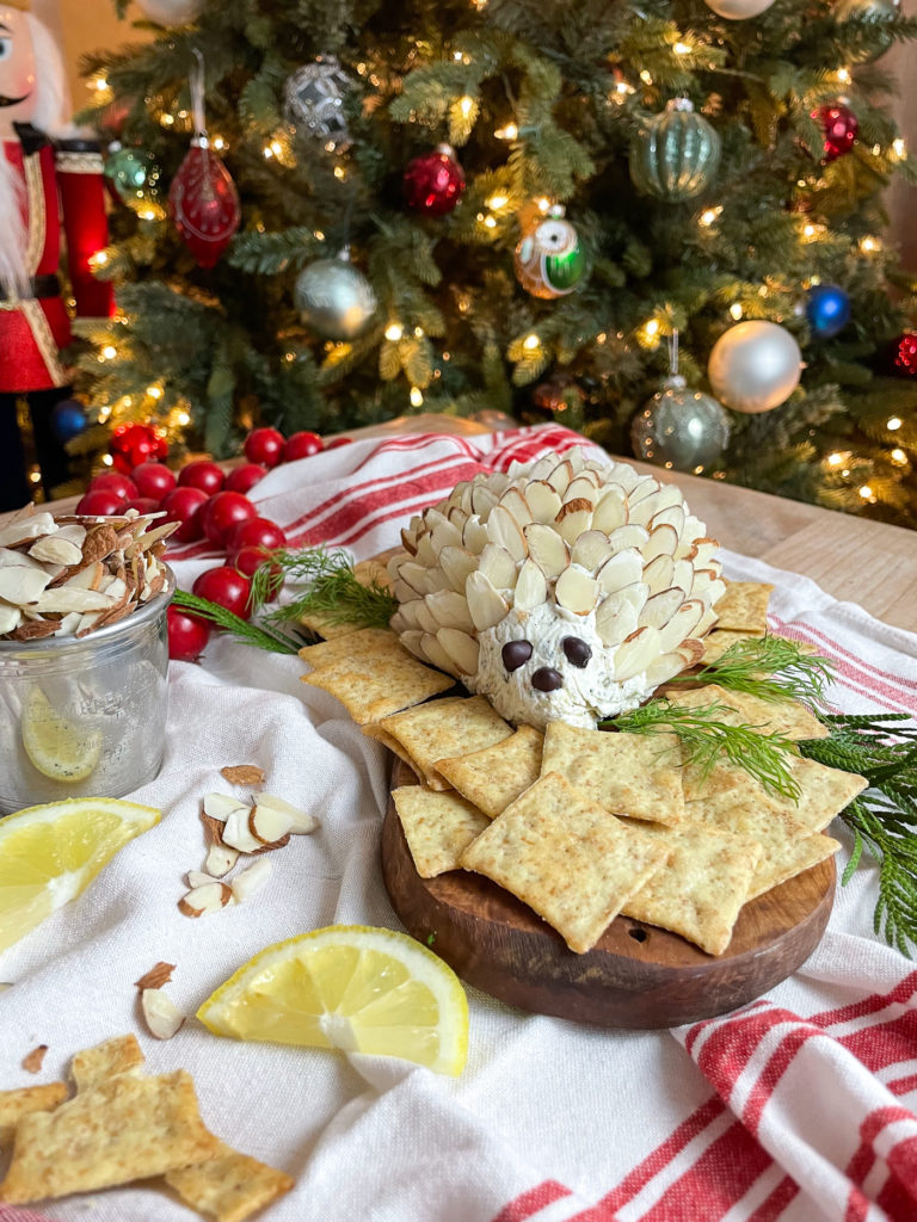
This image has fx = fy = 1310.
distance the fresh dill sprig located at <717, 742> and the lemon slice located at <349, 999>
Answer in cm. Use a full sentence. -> The real-world distance between the fresh dill sprig located at <717, 742> and the lemon slice located at <349, 999> is approximately 14.0 cm.
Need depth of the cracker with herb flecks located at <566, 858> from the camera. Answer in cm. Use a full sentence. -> From the viewpoint of this photo, the cracker with herb flecks located at <566, 858> is 37.4 cm away.
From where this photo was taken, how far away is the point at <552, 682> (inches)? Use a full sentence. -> In this image, the depth of the point at <552, 682> is roughly 16.7 in.
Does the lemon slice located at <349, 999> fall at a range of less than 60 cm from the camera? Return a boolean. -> true
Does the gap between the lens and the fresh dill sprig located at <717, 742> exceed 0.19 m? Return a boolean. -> true
